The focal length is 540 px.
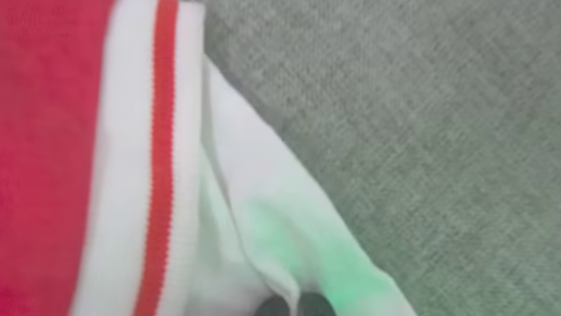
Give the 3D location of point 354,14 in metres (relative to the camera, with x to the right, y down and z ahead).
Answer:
(0.018, -0.035, 0.136)

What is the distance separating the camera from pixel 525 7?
0.143 m

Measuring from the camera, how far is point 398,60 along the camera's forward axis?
135 millimetres

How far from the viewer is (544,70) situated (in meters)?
0.140

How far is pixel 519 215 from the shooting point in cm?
13.0

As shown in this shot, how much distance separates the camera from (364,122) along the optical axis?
0.428 ft

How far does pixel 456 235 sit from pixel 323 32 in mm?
59

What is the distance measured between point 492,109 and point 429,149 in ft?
0.066

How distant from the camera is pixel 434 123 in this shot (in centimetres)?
13.3

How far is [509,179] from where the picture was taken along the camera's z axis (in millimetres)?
132

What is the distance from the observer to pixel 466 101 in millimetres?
135

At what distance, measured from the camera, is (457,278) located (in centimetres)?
12.5

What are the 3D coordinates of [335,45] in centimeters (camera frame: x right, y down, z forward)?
(1.4, -2.7, 13.4)

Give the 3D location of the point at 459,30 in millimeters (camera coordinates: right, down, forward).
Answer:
(45, -32, 139)
